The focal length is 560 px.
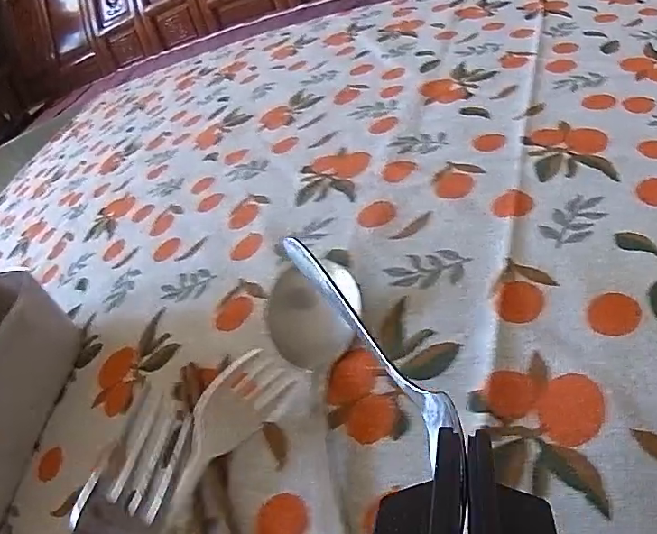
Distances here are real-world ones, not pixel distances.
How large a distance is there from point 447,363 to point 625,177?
0.436 feet

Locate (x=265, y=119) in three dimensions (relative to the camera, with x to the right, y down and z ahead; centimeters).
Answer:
(-5.5, -12.1, 44.8)

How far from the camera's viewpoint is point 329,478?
0.612 feet

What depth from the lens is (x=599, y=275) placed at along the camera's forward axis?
20.3 cm

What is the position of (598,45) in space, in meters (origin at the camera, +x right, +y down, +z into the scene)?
(0.190, -0.170, 0.353)

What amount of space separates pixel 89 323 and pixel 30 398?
0.07 metres

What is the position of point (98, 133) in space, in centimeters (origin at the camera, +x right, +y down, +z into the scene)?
(-30.1, -17.0, 65.8)

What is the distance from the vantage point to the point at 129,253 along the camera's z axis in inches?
14.64

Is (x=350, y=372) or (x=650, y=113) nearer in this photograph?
(x=350, y=372)

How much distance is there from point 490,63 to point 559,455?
1.028 feet

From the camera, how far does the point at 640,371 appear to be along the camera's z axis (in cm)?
16.5

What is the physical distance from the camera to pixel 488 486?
94 mm

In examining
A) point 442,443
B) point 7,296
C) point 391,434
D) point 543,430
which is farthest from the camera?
point 7,296

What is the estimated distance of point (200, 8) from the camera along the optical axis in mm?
1427

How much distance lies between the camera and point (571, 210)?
0.775 ft

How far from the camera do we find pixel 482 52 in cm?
40.3

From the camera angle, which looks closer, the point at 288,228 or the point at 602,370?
the point at 602,370

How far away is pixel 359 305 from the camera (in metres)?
0.24

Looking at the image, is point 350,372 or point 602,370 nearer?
point 602,370

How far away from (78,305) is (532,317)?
295mm

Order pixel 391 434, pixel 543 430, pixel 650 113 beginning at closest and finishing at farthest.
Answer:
1. pixel 543 430
2. pixel 391 434
3. pixel 650 113

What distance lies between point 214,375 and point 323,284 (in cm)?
6.6

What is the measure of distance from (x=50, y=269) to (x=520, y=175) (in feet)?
1.19
